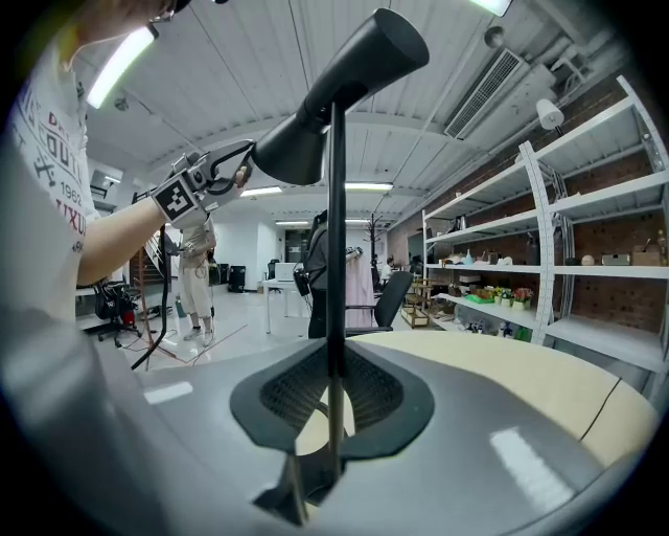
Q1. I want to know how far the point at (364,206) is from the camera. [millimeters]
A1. About 4561 millimeters from the camera.

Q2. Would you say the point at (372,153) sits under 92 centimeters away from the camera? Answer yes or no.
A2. No.

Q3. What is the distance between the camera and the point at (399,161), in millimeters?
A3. Around 2464 millimeters.

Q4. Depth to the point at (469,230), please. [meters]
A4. It's 1.444 meters away.

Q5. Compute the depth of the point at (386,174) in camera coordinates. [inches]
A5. It's 115.4 inches away.

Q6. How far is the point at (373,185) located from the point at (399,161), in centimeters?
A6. My estimate is 66.2 centimeters.

